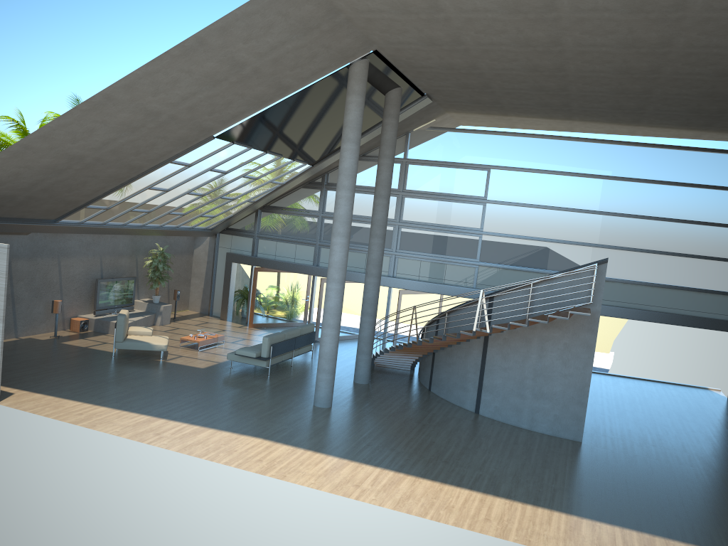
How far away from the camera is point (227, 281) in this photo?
21.0 meters

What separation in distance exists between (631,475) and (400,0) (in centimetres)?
867

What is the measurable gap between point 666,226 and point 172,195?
42.8 feet

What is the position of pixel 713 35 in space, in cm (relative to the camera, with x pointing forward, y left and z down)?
(933, -517, -352)

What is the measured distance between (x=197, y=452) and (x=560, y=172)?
12276 mm

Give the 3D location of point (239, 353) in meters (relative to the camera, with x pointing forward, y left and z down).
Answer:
(14.62, 2.89, 1.87)

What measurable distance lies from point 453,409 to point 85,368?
802 cm

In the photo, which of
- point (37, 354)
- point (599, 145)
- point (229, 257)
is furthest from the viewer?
point (229, 257)

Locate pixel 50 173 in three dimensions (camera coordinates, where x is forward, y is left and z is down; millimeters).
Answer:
(12208, 6064, -1920)

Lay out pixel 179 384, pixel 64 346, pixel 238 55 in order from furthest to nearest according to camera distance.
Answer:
pixel 64 346
pixel 179 384
pixel 238 55

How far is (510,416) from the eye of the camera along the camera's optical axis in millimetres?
12967

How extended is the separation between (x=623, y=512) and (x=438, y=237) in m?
10.2

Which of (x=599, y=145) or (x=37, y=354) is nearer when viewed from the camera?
(x=37, y=354)

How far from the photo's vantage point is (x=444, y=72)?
43.6ft

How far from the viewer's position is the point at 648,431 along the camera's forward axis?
13632mm

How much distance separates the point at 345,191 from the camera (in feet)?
40.6

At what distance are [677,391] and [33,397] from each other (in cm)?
1631

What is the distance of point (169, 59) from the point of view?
9.70 meters

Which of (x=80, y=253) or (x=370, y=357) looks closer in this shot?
(x=370, y=357)

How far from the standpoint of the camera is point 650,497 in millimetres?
9955

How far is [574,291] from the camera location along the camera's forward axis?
40.3 ft

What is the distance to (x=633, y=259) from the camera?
17.2 meters

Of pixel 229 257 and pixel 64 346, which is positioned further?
pixel 229 257
